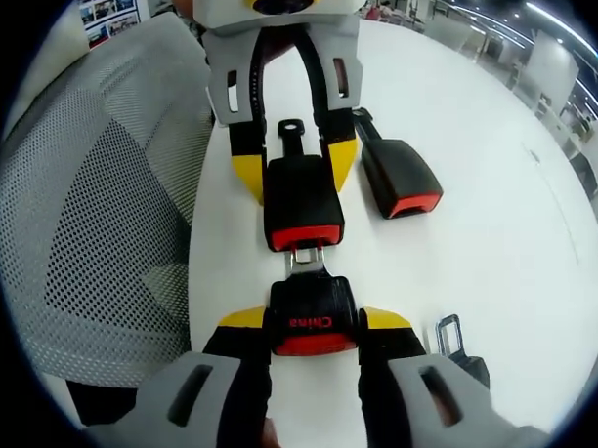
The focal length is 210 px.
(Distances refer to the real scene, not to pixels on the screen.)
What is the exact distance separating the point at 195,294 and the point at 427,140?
0.294m

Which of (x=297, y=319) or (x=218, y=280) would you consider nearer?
(x=297, y=319)

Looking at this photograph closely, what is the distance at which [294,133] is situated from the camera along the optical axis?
0.199 meters

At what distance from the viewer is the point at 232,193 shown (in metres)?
0.178

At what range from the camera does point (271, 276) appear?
141 millimetres

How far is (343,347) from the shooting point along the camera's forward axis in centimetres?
10.2

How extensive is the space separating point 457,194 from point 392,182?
0.360 ft

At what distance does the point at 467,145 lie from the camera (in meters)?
0.211

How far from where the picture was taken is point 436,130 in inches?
8.51

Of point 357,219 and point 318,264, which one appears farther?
point 357,219

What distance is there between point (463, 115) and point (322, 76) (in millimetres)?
323

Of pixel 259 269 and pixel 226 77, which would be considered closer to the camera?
pixel 226 77

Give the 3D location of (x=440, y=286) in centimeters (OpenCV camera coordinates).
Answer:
(11.2, 5.0, 13.2)

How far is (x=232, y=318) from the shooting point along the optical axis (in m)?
0.092

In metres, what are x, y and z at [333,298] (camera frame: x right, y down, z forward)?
(0.020, 0.043, 0.115)

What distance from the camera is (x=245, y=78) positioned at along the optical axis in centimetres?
9.7

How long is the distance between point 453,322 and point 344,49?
0.208 m

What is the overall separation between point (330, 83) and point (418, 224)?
0.438 feet

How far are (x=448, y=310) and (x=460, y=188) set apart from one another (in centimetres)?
14.0

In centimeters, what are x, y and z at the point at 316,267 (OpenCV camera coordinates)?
(1.1, 2.9, 13.3)

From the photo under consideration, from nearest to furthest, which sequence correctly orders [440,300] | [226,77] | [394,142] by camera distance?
1. [226,77]
2. [440,300]
3. [394,142]

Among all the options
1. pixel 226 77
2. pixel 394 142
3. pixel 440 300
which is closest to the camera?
pixel 226 77

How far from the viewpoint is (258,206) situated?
0.171m
